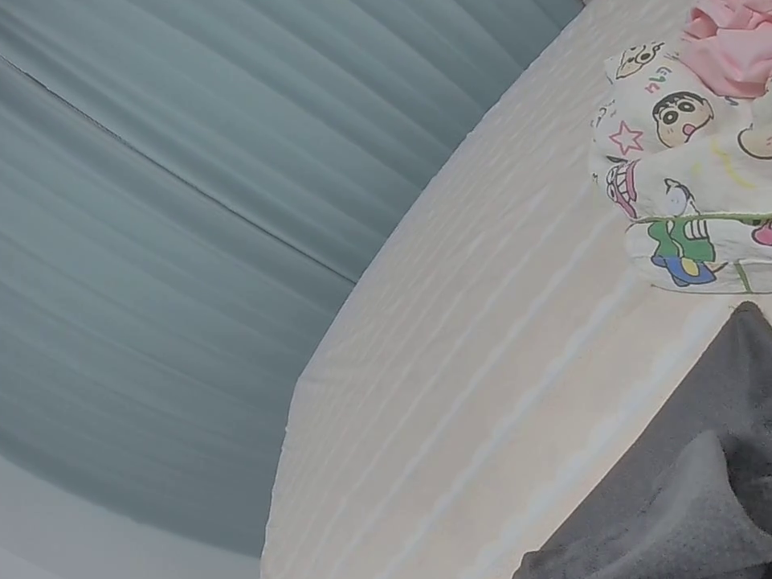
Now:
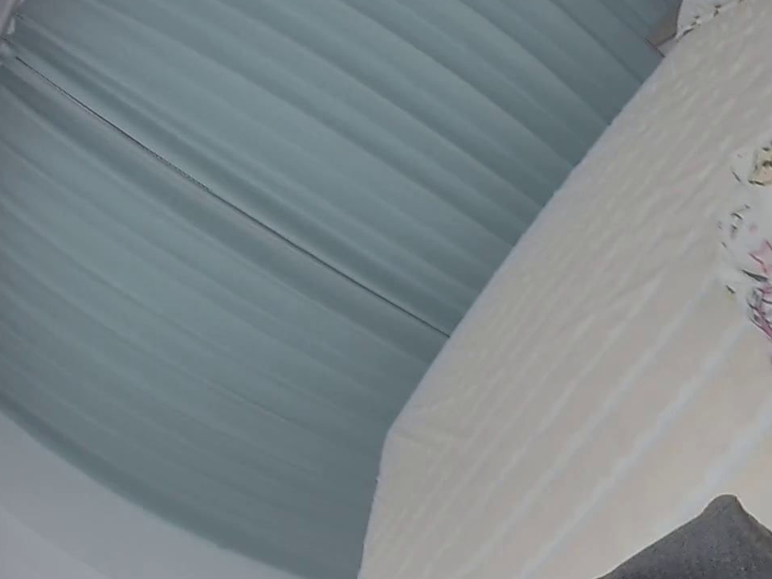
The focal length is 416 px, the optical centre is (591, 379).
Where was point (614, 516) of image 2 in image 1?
[486, 400]
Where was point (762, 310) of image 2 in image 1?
[616, 182]
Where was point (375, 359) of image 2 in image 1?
[285, 311]
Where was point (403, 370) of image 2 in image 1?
[314, 321]
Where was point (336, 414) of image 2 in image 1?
[245, 370]
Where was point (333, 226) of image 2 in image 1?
[244, 171]
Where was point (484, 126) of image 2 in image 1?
[402, 70]
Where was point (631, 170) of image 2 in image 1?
[537, 106]
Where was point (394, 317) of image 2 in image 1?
[304, 265]
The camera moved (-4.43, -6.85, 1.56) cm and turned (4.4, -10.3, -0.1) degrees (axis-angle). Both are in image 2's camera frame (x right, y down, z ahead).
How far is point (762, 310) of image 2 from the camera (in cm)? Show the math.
Same point in image 1: (616, 182)
Lens distortion: too large to triangulate
Estimated depth ≈ 25.6 cm
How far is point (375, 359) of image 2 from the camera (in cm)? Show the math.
Same point in image 1: (285, 311)
Lens distortion: too large to triangulate
Estimated depth ≈ 150.3 cm
